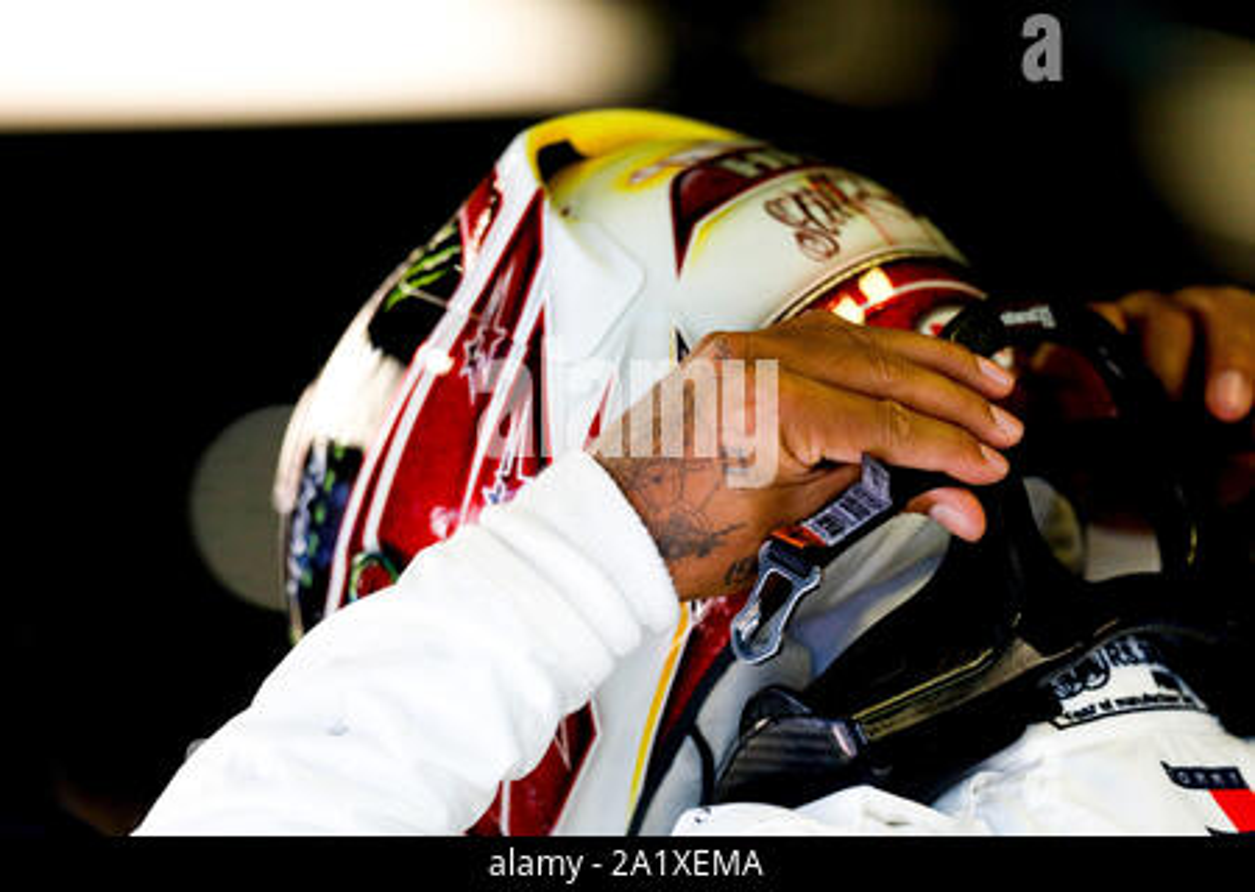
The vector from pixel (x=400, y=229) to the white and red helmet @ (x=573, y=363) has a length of 0.278 m.
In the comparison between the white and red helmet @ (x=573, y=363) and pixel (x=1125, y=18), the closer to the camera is the white and red helmet @ (x=573, y=363).
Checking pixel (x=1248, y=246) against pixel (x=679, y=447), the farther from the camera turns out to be pixel (x=1248, y=246).
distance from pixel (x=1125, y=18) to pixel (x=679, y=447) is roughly 0.424 m
